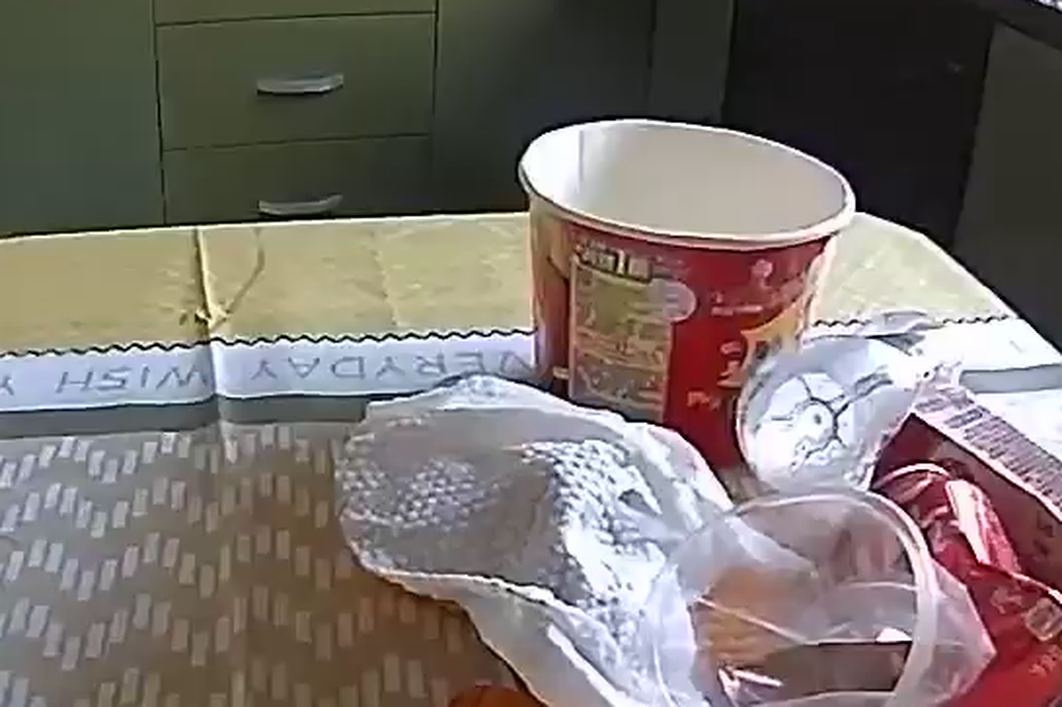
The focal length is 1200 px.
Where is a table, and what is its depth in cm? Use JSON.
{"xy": [53, 618], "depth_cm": 39.2}
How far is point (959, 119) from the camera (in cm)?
124.7
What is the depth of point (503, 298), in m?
0.59
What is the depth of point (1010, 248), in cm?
118.8
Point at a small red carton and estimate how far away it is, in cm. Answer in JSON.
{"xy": [1025, 497], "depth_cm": 36.1}
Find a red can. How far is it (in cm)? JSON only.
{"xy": [1025, 696], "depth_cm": 28.6}
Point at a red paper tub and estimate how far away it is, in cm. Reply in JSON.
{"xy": [679, 275], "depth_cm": 41.1}
